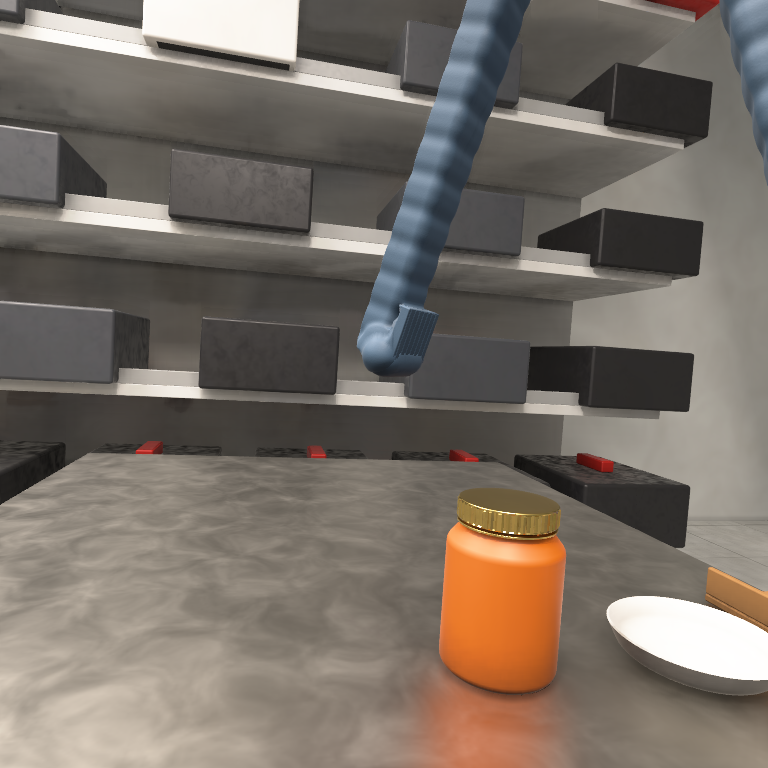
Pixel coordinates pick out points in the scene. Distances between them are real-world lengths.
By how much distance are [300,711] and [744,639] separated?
37.1 centimetres

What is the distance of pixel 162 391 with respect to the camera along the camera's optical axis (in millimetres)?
1842

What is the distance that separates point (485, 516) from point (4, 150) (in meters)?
1.927

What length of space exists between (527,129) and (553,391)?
1.066 meters

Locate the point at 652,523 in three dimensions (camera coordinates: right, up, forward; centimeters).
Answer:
(106.2, -55.2, 215.6)

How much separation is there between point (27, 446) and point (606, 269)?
2.369 m

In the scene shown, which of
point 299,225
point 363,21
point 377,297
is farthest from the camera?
point 363,21

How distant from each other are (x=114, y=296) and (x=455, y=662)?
2496 mm

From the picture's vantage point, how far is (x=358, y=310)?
2.701 metres

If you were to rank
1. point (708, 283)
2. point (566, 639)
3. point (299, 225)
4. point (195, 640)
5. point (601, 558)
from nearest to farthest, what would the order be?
point (195, 640), point (566, 639), point (601, 558), point (299, 225), point (708, 283)

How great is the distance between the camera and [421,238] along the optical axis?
0.315 m

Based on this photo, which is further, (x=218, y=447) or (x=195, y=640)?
(x=218, y=447)

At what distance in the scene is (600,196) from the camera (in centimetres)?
362.1

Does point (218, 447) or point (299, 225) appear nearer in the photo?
point (299, 225)

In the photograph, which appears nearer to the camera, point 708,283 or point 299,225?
point 299,225

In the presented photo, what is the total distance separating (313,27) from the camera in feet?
7.815

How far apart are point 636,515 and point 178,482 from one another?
6.047ft

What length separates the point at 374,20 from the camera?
230.4cm

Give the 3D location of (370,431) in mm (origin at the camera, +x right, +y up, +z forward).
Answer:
(-68, -240, 2752)

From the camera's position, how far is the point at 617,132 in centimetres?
214.0

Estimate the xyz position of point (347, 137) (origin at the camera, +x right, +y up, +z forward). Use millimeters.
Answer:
(-154, 1043, 2306)

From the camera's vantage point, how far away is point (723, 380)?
3916mm

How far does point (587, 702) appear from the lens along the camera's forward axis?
38.4 cm
